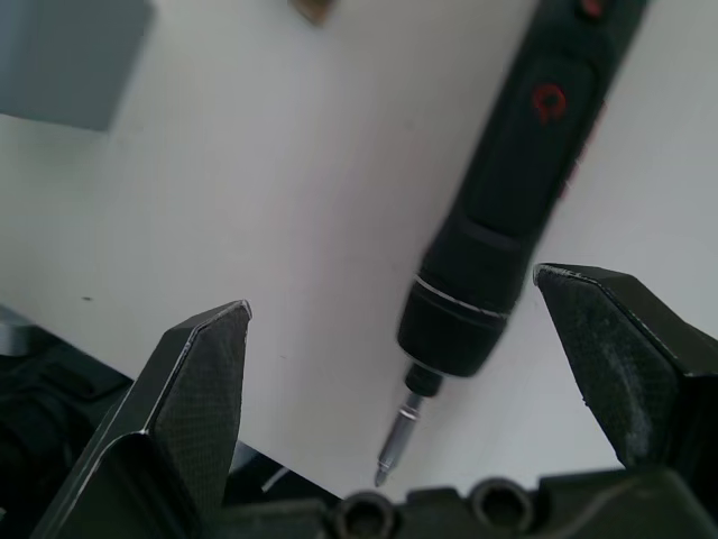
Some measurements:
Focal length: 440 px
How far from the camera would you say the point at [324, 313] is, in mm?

Roughly 203 mm.

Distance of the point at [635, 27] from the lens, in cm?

Approximately 13.7 cm.

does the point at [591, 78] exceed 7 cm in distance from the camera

yes

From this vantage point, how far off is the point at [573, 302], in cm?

About 8.8 cm from the camera.

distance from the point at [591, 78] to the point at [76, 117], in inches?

Looks like 8.8 in.

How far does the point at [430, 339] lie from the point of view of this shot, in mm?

The camera is 158 mm from the point at [430, 339].

